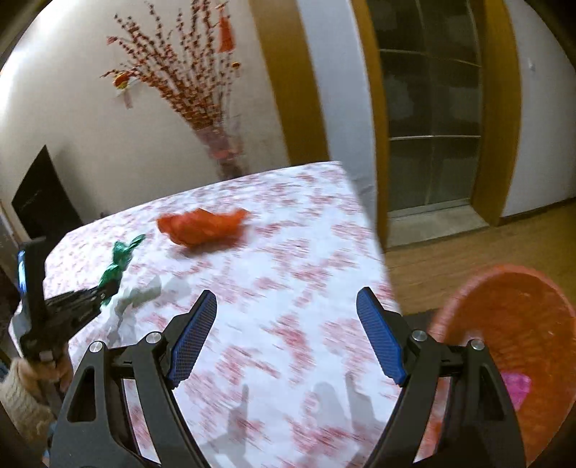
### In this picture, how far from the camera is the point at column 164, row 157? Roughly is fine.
86 cm.

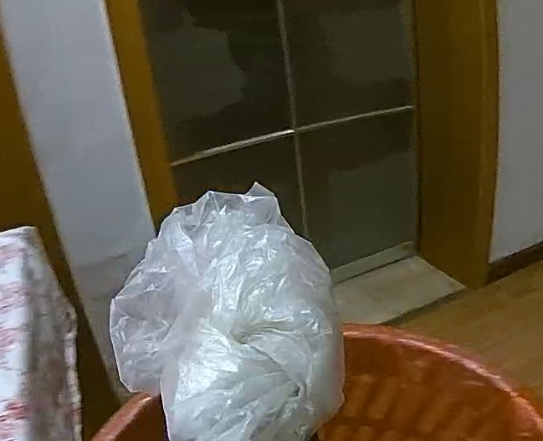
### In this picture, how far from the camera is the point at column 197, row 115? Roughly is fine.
138 cm.

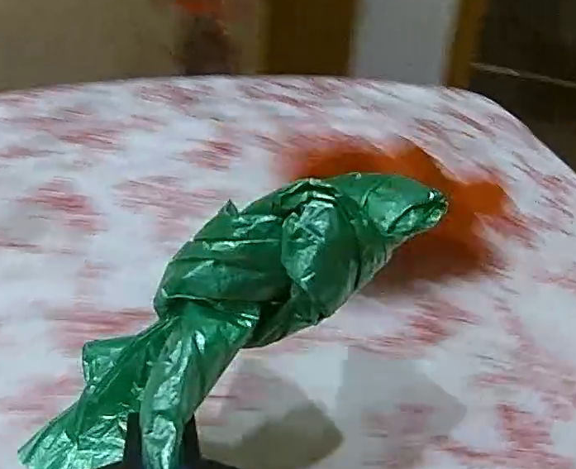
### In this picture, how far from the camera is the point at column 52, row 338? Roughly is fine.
18 cm.

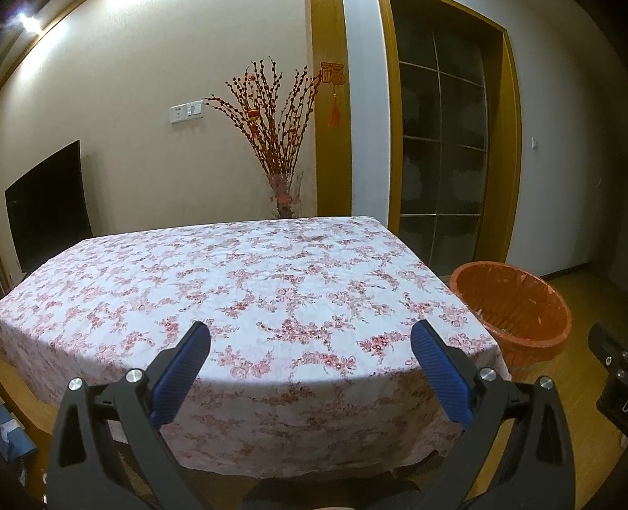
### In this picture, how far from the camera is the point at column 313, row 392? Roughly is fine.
22 cm.

